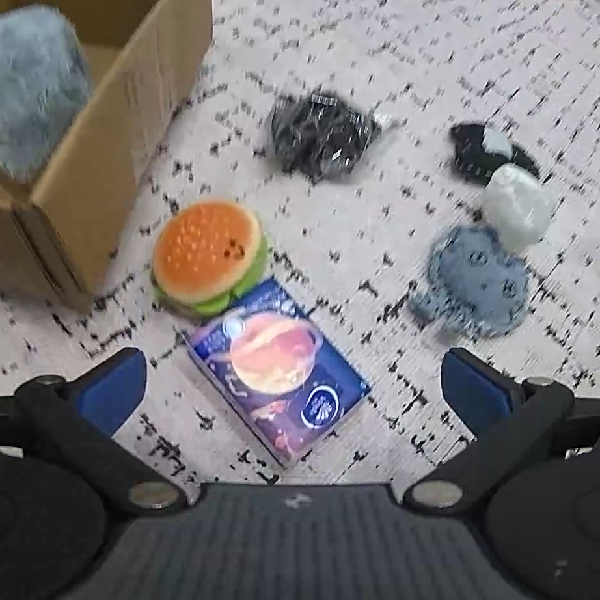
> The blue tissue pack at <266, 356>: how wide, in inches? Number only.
2.7
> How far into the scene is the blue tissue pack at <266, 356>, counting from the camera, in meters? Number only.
0.205
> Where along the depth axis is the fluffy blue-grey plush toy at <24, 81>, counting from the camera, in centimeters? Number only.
19.9
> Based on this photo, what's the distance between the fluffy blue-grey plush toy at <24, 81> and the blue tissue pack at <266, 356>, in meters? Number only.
0.174
